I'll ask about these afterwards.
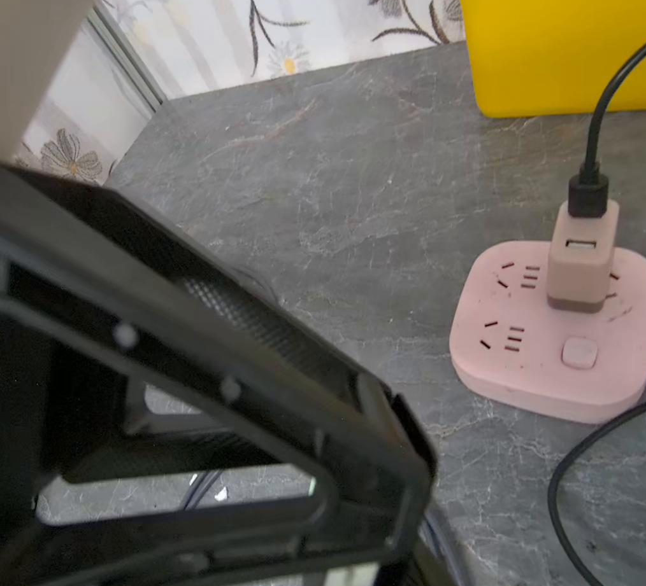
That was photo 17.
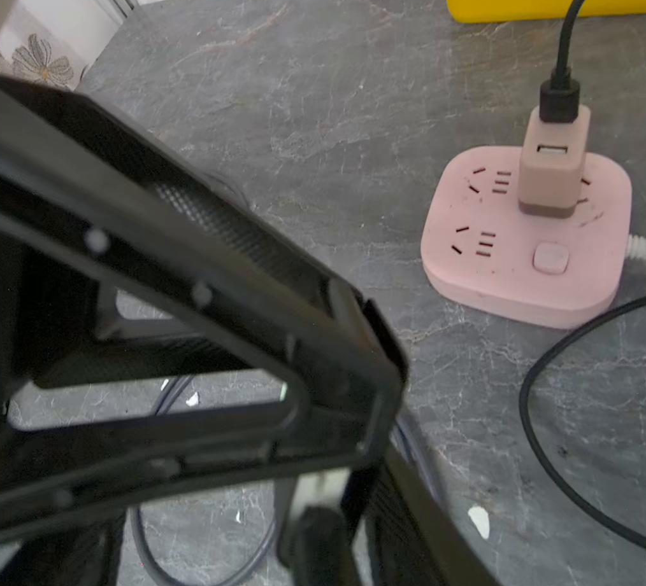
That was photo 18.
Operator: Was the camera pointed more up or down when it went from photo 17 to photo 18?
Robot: down
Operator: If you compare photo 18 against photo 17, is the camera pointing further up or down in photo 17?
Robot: up
